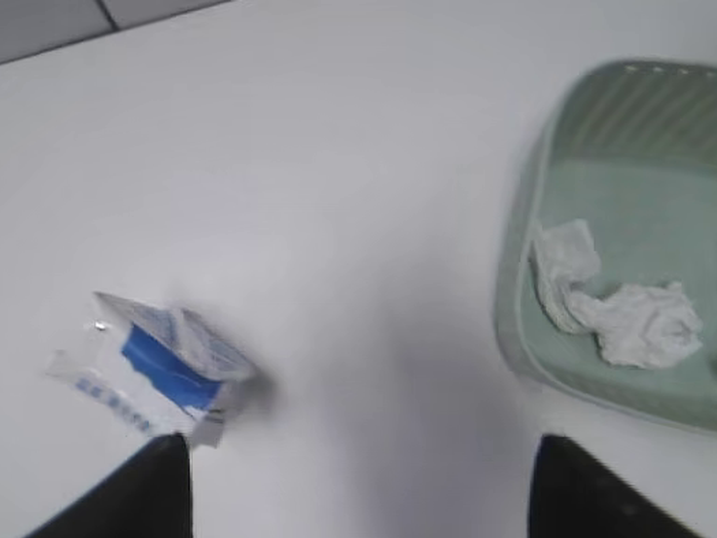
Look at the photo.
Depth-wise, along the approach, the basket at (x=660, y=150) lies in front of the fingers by 10.2 in.
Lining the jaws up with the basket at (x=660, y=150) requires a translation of 6.2 in right and 1.0 in up.
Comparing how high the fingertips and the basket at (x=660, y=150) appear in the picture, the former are lower.
